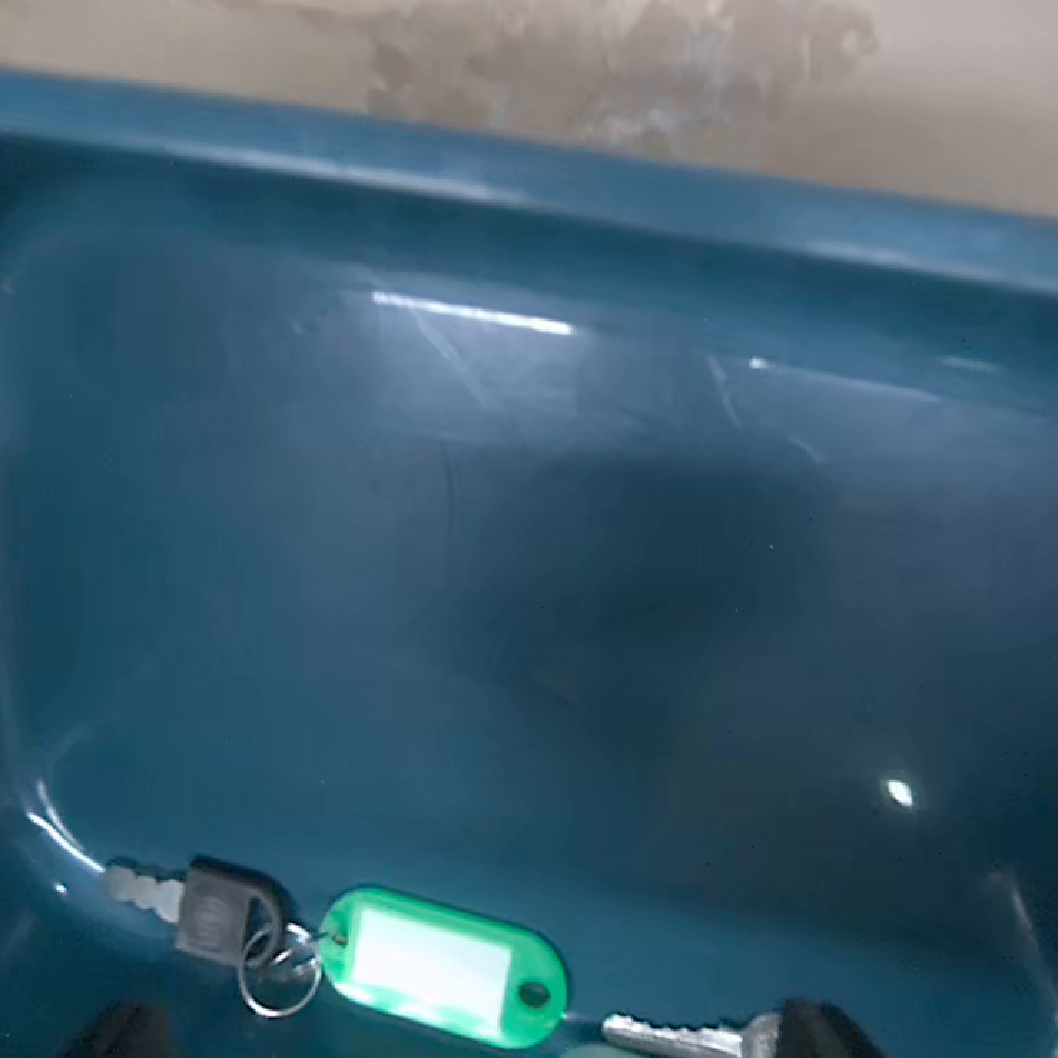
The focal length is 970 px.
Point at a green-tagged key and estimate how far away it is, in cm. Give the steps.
Position in the image: (461, 972)
Opposite edges: (320, 930), (565, 1004)
Size in the image = √((565 − 320)² + (1004 − 930)²) = 256 px
True size ≈ 4.9 cm
Distance = focal length × true size ÷ size in the image = 970 × 4.9 ÷ 256 = 18.6 cm
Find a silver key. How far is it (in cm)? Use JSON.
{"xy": [729, 1050], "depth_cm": 17.7}
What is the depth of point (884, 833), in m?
0.168
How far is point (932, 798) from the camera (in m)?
0.165
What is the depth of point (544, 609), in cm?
17.0
